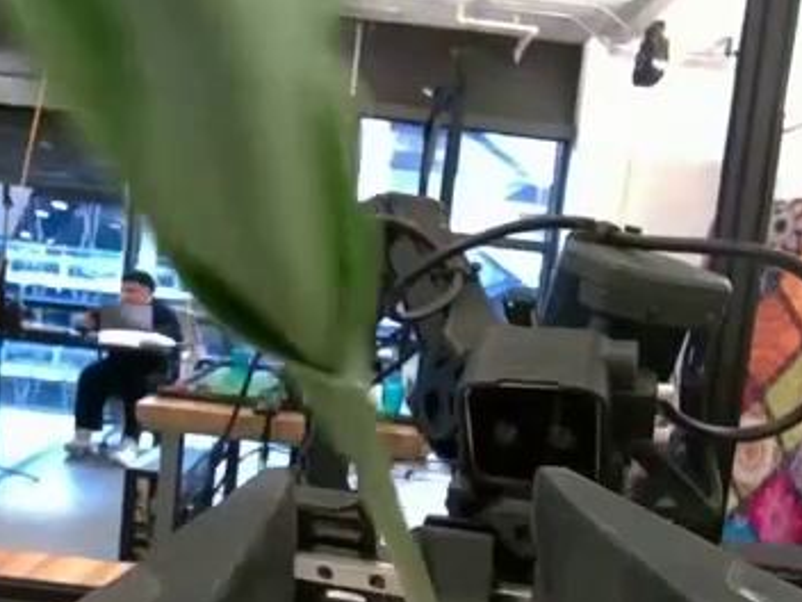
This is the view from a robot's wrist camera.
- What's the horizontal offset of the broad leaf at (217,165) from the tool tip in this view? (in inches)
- left by 0.8 inches
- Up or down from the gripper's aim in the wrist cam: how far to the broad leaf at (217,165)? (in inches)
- up by 2.0 inches
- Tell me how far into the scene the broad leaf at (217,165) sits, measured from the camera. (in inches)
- 2.1 inches
